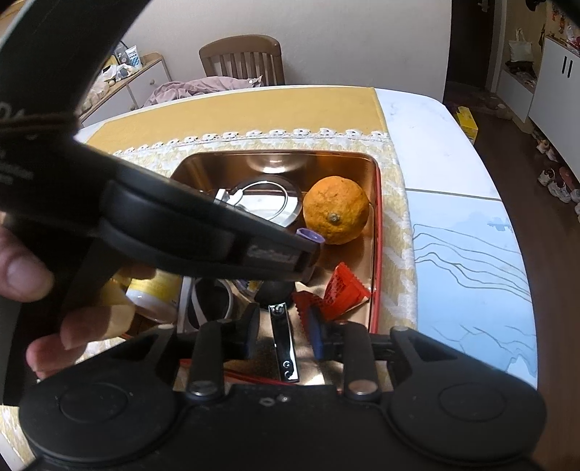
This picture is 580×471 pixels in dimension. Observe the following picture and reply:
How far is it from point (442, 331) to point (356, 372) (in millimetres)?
159

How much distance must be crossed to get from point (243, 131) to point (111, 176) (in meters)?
0.351

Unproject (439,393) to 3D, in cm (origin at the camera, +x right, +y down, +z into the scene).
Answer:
(3.6, 3.4, 4.9)

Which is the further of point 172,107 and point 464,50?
point 464,50

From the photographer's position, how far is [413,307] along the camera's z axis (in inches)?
7.54

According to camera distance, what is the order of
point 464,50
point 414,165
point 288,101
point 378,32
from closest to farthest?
point 414,165, point 288,101, point 378,32, point 464,50

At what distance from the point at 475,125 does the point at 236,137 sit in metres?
1.346

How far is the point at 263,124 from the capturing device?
14.74 inches

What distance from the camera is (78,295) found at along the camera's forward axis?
0.083 meters

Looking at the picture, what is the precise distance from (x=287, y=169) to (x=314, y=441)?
229mm

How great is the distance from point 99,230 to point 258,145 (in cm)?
31.4

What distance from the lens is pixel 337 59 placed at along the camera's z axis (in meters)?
0.919

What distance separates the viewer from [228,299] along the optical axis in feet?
0.634

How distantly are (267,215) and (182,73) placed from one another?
1.249 metres

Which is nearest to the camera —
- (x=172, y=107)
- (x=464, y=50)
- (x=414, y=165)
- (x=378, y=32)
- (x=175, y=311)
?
(x=175, y=311)

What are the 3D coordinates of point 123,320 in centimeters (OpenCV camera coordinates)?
(-8.0, 3.6, 11.4)

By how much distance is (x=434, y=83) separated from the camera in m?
0.897

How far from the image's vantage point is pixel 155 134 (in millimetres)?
429

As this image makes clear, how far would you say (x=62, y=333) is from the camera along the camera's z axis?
7.6 cm

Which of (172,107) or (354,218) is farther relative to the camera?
(172,107)

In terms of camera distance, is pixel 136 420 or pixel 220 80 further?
pixel 220 80

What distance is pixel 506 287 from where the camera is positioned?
0.184 meters

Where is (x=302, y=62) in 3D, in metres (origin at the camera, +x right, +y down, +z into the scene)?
(0.079, -0.791, 0.955)
